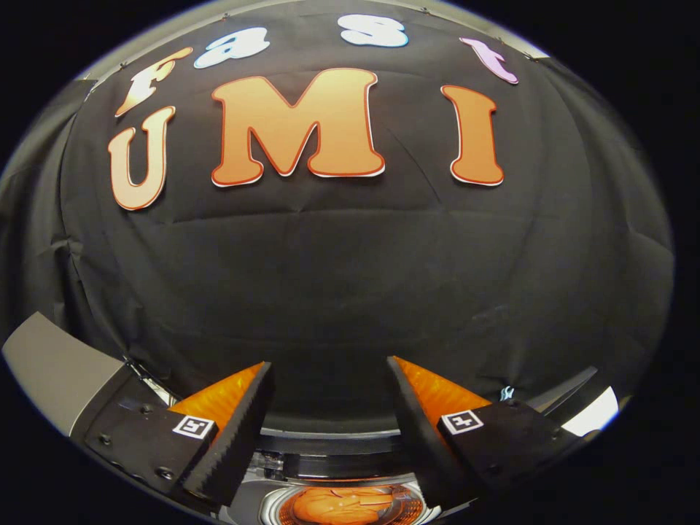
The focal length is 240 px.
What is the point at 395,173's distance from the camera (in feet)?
1.54

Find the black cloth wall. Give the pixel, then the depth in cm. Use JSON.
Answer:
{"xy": [323, 292], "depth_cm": 55.6}

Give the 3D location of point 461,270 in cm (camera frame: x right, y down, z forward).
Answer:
(28.0, 2.1, 55.6)

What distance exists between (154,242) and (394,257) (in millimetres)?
645

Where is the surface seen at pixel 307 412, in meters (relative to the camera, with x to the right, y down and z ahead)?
(-0.151, 0.661, 0.738)

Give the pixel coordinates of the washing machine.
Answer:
[294, 467]

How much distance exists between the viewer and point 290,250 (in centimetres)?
51.6

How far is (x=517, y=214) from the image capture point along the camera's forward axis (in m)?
0.51

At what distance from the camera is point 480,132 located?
44.0 centimetres

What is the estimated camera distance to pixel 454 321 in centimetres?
61.4

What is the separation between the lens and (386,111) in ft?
1.38

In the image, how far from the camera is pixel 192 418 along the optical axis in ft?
0.19

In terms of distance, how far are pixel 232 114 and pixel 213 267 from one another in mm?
439

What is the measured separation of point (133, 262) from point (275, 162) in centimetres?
58.8

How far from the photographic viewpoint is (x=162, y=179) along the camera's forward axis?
17.26 inches

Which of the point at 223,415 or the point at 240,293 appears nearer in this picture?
the point at 223,415

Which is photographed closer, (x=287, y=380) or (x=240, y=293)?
(x=240, y=293)

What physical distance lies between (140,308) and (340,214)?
782 mm

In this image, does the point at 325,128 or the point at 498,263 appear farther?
the point at 498,263
